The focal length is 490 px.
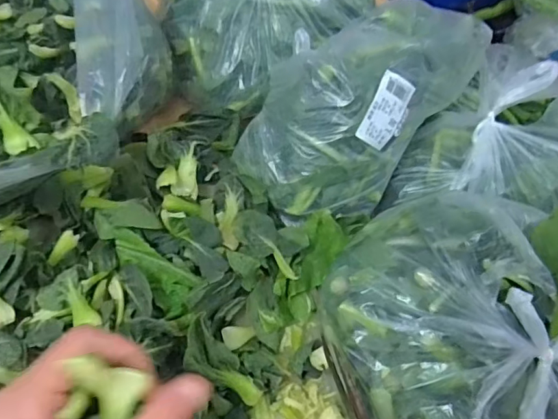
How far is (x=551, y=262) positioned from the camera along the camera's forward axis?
312mm

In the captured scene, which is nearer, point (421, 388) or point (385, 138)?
point (421, 388)

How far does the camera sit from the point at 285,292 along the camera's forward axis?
14.64 inches

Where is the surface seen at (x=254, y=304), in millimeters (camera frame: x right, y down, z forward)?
(-18, 71, 367)

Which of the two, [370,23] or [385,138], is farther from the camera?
[370,23]

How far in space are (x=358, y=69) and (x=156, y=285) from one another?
8.72 inches

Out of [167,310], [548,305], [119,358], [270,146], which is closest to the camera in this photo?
[119,358]

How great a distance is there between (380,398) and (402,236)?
11.0cm

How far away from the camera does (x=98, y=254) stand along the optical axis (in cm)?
36.3

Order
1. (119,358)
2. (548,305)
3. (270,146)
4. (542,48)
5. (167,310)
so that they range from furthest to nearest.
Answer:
(542,48) → (270,146) → (167,310) → (548,305) → (119,358)

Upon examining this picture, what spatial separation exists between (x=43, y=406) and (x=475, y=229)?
10.57 inches

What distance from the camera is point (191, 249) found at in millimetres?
369

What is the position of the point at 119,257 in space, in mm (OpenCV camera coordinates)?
(-121, 36, 371)

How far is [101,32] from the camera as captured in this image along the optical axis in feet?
1.23

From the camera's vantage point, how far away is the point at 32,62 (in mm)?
415

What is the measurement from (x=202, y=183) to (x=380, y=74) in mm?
174

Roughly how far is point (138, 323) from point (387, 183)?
0.23 metres

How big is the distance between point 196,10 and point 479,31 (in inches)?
10.54

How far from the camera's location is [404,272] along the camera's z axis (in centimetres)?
33.2

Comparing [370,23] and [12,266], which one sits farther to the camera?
[370,23]

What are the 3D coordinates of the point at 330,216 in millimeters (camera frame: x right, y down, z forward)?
(41, 6, 393)

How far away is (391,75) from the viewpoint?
1.209 ft

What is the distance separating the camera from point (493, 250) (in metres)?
0.32
